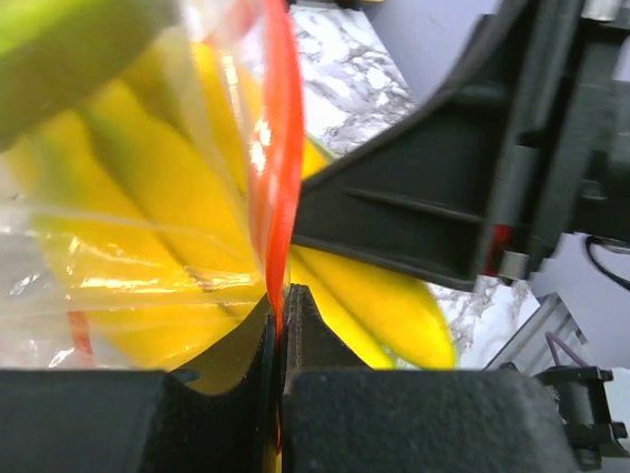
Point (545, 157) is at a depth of 14 centimeters.
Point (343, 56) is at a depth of 65 centimeters.
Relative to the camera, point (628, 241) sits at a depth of 16 centimeters.
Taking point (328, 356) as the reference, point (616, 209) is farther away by 6 centimeters.
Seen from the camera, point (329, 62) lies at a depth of 63 centimeters.
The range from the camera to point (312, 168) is 17 centimeters.
